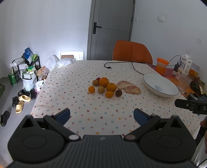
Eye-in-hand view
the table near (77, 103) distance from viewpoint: 30.6 cm
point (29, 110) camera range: 111.0 cm
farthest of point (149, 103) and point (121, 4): Point (121, 4)
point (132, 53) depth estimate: 98.1 cm
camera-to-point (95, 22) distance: 152.0 cm
